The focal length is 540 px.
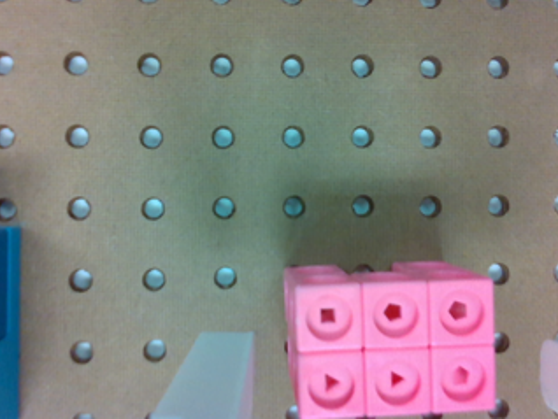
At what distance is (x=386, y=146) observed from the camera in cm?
19.8

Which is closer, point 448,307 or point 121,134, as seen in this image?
point 448,307

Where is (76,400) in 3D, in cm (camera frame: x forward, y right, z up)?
(19.3, -7.2, -6.8)

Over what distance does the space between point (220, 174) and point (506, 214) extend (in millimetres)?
107

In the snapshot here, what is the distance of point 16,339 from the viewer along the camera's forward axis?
18.8 centimetres

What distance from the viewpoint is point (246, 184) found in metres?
0.20

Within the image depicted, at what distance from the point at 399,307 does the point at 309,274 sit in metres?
0.03

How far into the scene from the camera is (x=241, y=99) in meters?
0.19

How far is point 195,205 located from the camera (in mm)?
194

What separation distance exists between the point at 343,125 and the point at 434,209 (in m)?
0.05

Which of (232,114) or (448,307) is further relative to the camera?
(232,114)

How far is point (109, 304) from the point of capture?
0.634ft

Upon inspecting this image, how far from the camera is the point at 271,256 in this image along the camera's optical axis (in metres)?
0.20

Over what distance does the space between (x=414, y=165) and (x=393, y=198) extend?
0.048ft

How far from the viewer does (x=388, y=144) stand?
0.650 feet

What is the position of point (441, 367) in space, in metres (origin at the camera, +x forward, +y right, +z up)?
(0.161, 0.048, -0.047)

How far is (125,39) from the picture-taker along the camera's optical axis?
19.2 centimetres

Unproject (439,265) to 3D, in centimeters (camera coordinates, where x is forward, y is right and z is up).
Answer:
(19.0, 5.7, -2.0)

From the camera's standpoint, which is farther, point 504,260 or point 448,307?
point 504,260

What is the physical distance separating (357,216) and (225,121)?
59 millimetres

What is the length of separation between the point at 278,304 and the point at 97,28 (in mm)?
117
